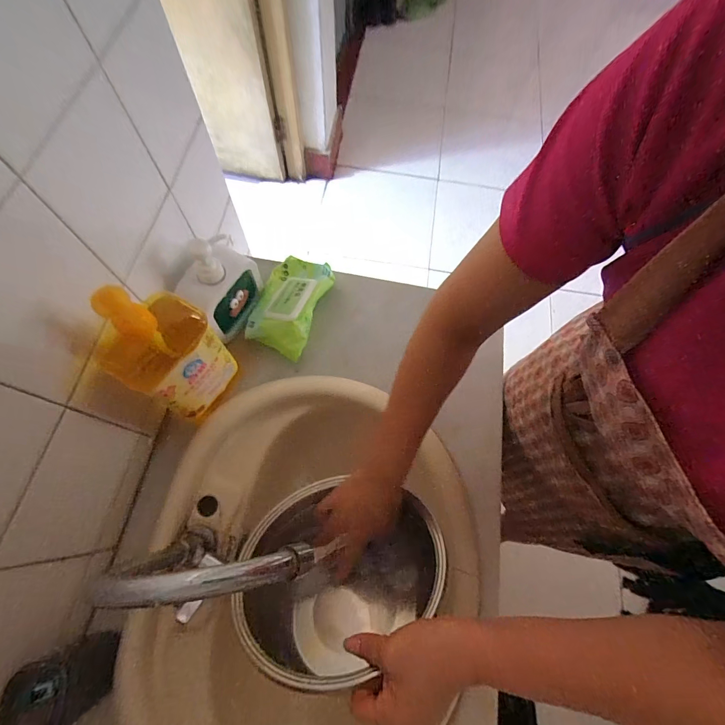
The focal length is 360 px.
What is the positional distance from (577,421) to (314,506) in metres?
0.339

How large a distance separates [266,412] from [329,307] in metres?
0.224

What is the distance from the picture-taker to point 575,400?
1.291 ft

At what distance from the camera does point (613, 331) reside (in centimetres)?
24.5

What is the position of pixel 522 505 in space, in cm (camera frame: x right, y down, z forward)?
(30.4, 27.2, 68.7)

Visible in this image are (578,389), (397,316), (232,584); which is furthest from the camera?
(397,316)

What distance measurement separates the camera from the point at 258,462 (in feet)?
1.720

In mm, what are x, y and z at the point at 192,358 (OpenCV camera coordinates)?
(-201, -5, 428)

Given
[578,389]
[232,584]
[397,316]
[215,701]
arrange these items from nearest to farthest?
1. [232,584]
2. [578,389]
3. [215,701]
4. [397,316]

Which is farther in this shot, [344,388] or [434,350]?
[344,388]

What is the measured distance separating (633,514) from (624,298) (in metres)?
0.261

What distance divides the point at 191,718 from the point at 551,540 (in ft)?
2.052

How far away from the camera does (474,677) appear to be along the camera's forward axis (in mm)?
282

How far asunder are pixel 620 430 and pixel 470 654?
21.1 cm

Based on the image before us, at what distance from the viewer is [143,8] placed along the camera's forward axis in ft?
1.300

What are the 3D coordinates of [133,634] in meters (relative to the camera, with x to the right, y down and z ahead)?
(-0.284, 0.337, 0.449)

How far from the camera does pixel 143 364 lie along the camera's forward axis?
430mm

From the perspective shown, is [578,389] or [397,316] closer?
[578,389]

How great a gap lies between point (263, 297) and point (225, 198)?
21.3 centimetres

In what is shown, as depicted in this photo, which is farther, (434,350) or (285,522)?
(285,522)

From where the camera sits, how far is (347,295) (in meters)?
0.657

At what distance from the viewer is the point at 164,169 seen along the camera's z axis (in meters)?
0.576

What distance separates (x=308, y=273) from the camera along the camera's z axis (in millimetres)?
615
